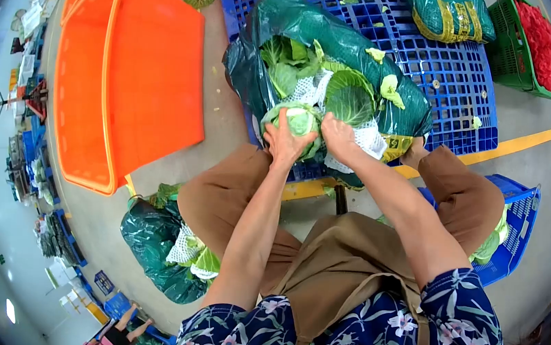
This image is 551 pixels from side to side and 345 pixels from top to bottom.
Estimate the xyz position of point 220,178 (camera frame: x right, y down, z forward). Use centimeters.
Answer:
(-11.6, 1.3, 43.8)

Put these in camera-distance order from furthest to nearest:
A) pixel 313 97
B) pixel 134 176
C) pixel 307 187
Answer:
pixel 134 176, pixel 307 187, pixel 313 97

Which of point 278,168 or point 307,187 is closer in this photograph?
point 278,168

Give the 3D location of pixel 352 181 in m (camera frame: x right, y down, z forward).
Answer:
(0.226, 0.026, 0.594)

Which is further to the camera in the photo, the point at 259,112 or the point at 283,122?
the point at 259,112

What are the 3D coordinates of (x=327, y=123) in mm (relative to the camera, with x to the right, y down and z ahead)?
(124, -116, 483)

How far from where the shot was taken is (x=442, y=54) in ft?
1.768

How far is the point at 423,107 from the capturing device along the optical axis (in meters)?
0.498

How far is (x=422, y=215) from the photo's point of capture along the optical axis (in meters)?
0.246

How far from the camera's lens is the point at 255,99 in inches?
24.71

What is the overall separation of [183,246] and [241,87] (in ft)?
1.867

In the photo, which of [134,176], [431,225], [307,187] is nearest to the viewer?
[431,225]

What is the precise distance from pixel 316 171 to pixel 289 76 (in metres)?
0.362

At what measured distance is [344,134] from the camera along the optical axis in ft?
1.496

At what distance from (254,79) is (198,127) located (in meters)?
0.451

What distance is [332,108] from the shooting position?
22.97 inches

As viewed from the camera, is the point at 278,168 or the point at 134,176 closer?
the point at 278,168

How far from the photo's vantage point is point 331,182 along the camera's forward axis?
924 mm

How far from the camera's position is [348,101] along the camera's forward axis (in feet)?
1.901

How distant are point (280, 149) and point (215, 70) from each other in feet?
2.288

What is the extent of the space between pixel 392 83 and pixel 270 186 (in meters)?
0.456

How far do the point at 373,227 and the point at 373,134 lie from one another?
0.231m

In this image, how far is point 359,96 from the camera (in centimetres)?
55.9
